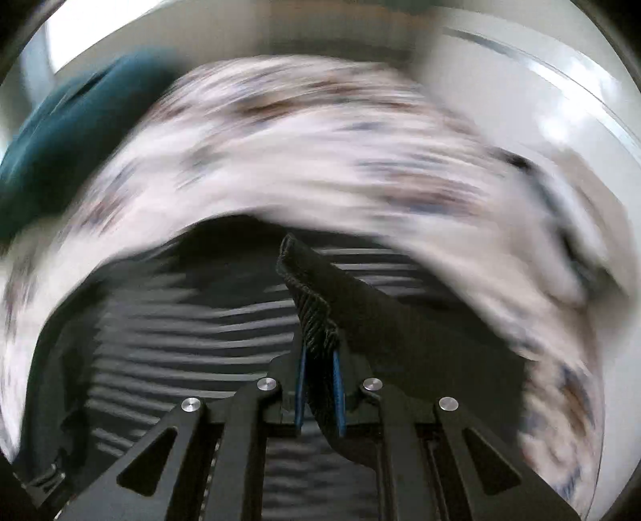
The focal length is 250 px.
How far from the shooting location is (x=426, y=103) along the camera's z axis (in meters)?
0.274

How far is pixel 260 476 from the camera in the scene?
0.043 metres

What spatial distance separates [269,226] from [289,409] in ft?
0.385

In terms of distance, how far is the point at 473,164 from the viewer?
0.209 m

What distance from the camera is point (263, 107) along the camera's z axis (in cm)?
23.8

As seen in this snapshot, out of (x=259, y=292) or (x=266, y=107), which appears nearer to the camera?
(x=259, y=292)

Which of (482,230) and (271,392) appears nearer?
(271,392)

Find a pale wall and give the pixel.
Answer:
(561, 100)

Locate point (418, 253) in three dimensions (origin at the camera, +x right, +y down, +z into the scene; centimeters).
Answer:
(6.7, -1.2, 15.5)

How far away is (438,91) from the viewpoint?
31.5 centimetres

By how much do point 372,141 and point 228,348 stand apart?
21.3 centimetres

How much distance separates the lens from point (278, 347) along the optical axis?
4.83 inches

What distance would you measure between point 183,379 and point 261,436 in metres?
0.082

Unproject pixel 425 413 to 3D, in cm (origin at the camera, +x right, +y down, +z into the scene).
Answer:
(3.3, 4.3, 6.1)

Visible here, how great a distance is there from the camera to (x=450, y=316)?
0.137 metres

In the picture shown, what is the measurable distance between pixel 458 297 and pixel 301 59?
1.557ft

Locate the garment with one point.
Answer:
(308, 289)

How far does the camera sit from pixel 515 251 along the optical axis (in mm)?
161

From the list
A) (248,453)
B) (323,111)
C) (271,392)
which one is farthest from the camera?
(323,111)
